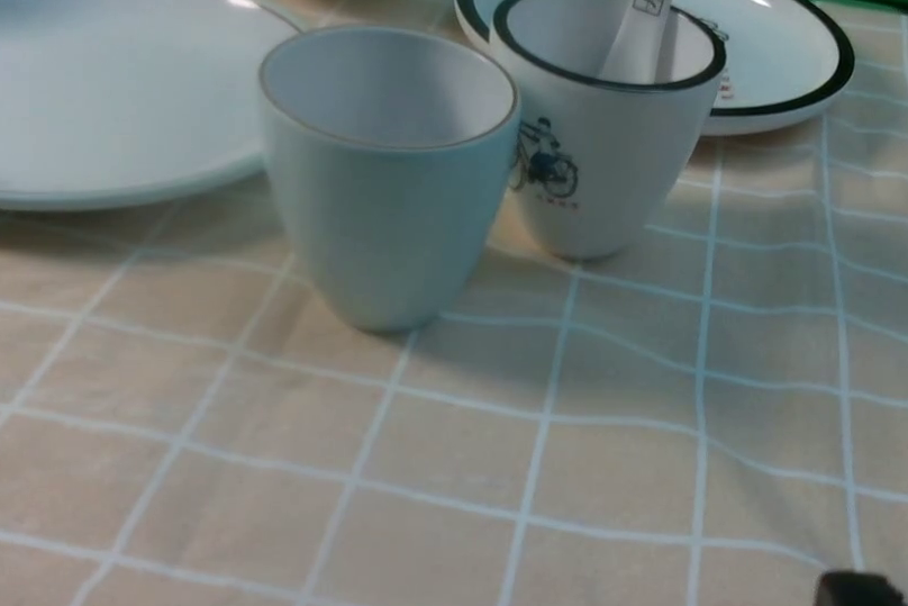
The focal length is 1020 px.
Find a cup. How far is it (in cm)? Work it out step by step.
Position in the image: (386, 102)
Opposite edges: (389, 28), (389, 331)
Size in pixels = 331 - 28 = 303 px
Real size ≈ 9.4 cm
Depth = focal length · real size / size in pixels = 1020 · 9.4 / 303 = 31.6 cm
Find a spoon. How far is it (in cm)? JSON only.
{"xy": [630, 65], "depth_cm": 36.5}
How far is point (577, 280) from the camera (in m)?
0.365
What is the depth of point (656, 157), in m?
0.335
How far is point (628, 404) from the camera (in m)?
0.322
